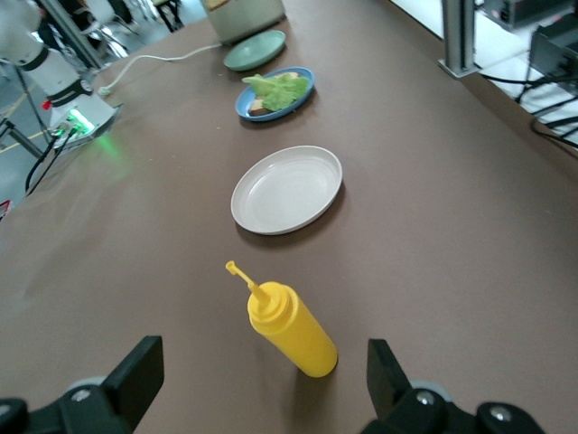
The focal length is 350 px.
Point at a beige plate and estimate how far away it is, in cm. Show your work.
Pixel: (286, 188)
Edges: (233, 217), (340, 164)
Apparent span = √((340 - 233)² + (217 - 164)²) = 119 px
Real span ≈ 20.0 cm
Depth = focal length · real span / apparent span = 350 · 20.0 / 119 = 58.8 cm
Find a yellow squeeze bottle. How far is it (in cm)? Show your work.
Pixel: (291, 328)
Edges: (258, 332), (302, 300)
Apparent span = √((302 - 258)² + (332 - 300)²) = 54 px
Real span ≈ 4.7 cm
Depth = focal length · real span / apparent span = 350 · 4.7 / 54 = 30.5 cm
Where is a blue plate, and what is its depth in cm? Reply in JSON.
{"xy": [307, 73], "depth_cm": 82.8}
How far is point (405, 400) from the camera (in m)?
0.104
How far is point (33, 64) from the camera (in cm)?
98.3
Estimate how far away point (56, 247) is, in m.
0.772
